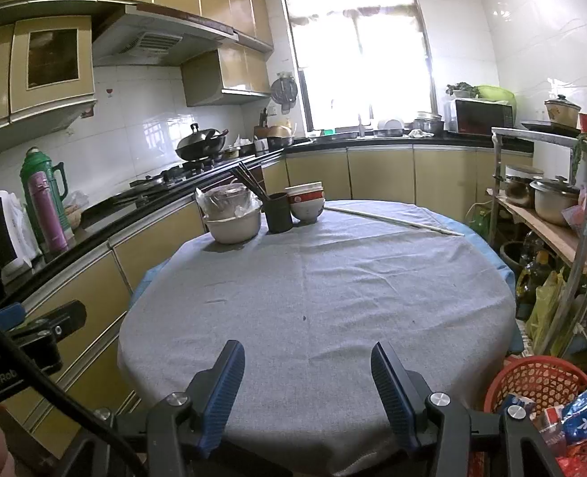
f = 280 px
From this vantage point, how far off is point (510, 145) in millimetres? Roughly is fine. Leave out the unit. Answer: 1306
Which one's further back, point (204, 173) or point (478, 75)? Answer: point (478, 75)
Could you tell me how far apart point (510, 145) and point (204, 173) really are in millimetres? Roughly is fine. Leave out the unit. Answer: 1814
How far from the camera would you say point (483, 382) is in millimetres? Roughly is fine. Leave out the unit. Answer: 276
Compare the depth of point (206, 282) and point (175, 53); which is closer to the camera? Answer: point (206, 282)
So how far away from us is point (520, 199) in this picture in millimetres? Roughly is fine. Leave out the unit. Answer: 785
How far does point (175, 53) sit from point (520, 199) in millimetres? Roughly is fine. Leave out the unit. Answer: 1952
